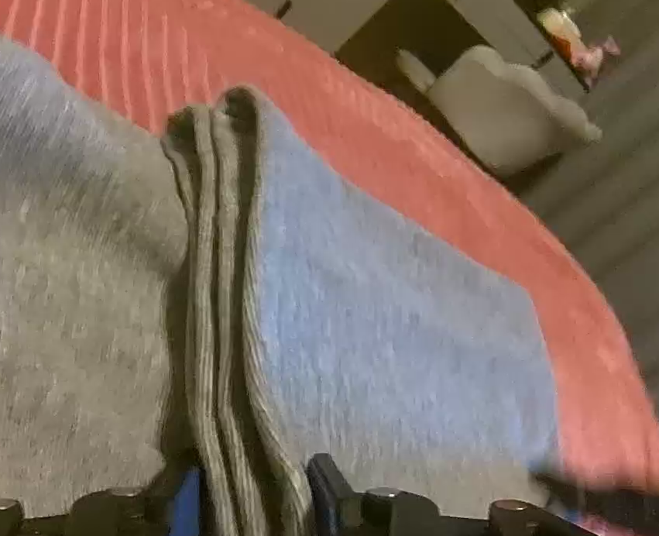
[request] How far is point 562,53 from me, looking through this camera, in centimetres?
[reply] 193.9 cm
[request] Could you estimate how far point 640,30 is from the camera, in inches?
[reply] 71.5 in
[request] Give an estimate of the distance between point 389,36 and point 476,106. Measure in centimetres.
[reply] 36.8 cm
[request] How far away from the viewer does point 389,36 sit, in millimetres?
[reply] 1782 mm
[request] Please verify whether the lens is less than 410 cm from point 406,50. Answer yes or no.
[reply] yes
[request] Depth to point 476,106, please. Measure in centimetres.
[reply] 171.7 cm
